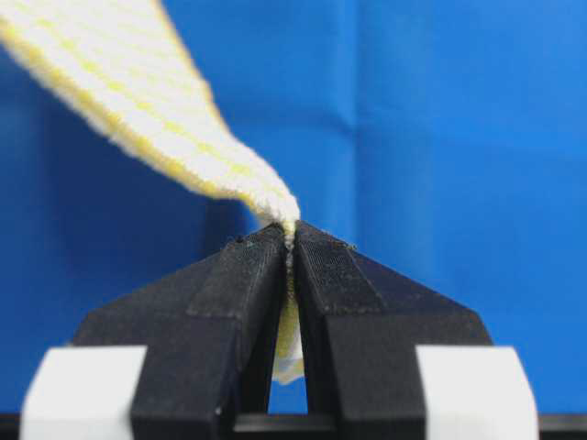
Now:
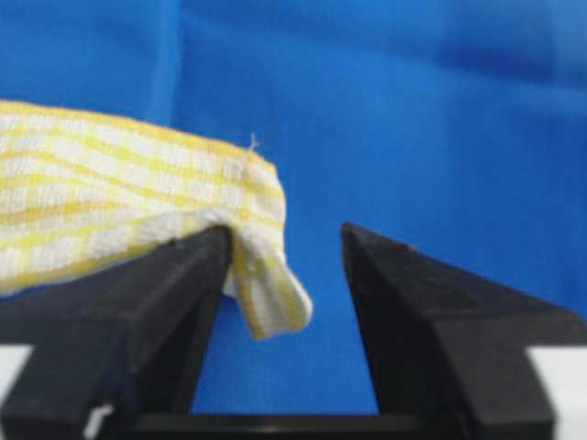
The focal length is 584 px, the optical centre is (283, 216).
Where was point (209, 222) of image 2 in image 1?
moved
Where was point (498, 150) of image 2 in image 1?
out of view
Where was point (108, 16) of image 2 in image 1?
out of view
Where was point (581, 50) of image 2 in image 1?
out of view
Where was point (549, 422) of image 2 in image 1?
on the gripper
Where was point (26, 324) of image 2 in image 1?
on the gripper
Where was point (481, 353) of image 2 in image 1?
on the gripper
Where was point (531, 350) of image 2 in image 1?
on the gripper
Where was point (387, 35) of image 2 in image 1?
out of view
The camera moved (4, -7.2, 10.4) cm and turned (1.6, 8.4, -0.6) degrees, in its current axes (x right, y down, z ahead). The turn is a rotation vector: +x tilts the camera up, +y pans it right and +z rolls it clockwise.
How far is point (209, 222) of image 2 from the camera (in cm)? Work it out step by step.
Same point in image 1: it moved, so can't triangulate
Estimated depth ≈ 16.3 cm
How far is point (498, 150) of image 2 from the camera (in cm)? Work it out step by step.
Same point in image 1: out of view, so can't triangulate
Estimated depth ≈ 29.3 cm
